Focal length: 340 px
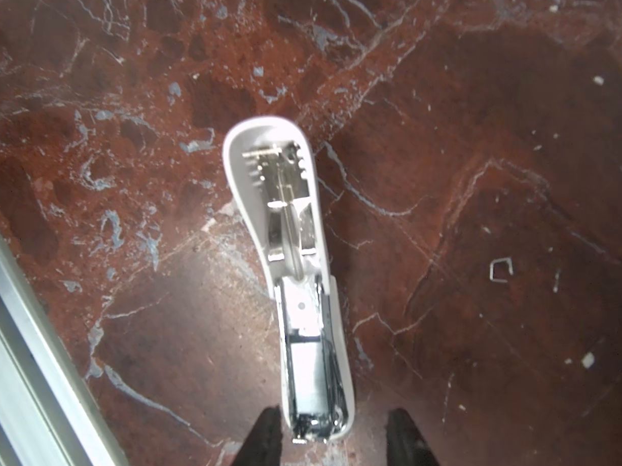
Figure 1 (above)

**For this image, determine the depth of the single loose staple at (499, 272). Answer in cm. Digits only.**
12.8

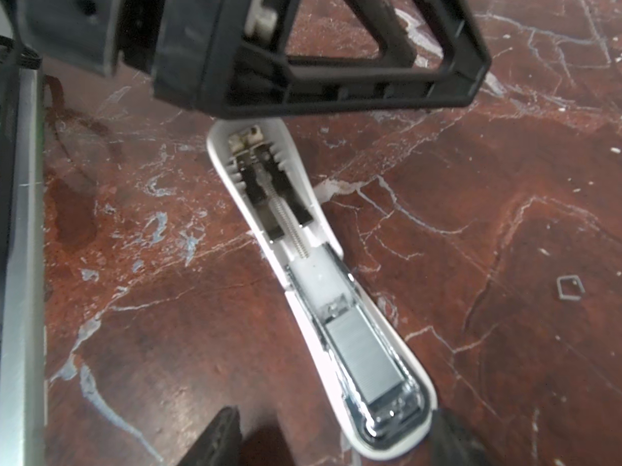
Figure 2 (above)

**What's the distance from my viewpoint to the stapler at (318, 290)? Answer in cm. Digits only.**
12.1

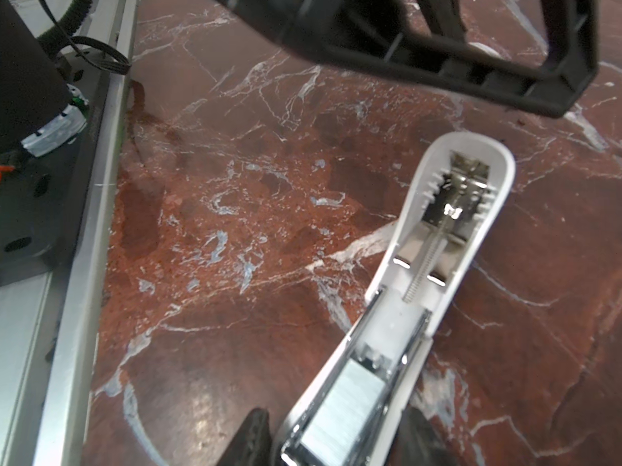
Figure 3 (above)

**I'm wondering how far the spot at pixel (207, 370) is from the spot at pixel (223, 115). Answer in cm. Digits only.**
14.6

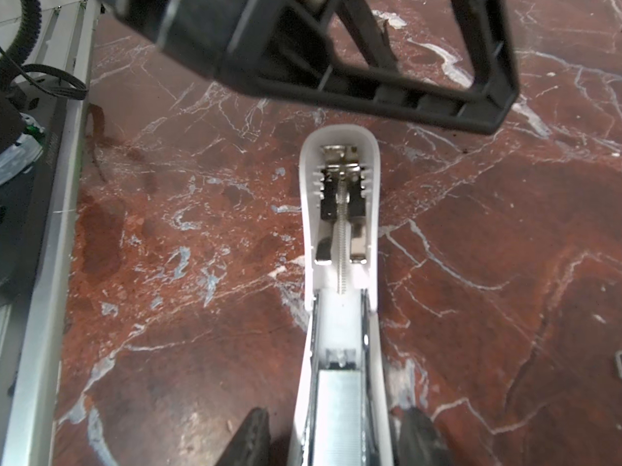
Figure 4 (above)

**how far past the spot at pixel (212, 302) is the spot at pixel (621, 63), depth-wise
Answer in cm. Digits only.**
4.9

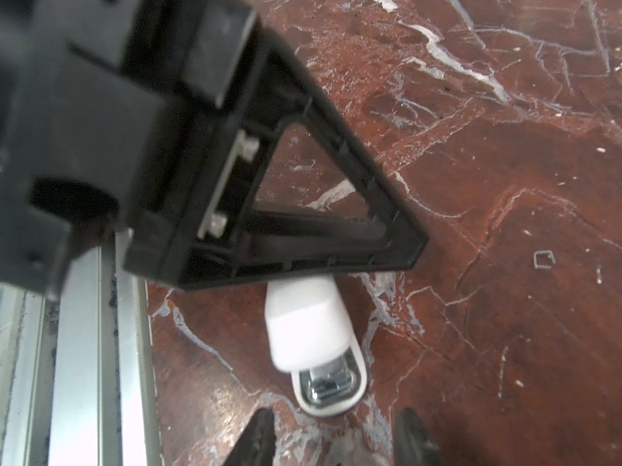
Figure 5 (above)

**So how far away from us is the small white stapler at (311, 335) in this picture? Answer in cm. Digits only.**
11.2

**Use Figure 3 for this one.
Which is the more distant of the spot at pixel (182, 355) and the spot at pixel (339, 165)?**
spot at pixel (339, 165)

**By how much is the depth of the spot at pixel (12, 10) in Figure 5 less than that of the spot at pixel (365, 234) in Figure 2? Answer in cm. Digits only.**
6.3

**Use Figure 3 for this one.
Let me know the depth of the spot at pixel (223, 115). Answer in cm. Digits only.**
21.2

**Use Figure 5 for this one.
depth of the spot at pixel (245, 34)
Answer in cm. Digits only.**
6.9

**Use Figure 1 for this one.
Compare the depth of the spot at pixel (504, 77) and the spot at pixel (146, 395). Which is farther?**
spot at pixel (146, 395)

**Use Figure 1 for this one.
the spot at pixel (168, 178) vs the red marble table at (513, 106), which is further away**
spot at pixel (168, 178)

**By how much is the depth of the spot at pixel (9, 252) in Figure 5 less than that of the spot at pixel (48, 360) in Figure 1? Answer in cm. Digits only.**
9.4

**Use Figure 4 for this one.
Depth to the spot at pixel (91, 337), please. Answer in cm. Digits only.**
13.7

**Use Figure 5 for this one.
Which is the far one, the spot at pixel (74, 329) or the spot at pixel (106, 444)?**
spot at pixel (74, 329)

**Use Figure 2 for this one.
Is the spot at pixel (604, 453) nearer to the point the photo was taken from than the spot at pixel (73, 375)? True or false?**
true

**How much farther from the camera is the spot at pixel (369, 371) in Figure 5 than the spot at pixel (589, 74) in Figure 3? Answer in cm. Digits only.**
5.0

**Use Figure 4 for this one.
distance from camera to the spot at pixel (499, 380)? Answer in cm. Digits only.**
10.2

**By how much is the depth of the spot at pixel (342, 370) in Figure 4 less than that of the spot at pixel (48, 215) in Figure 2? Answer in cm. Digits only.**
6.4

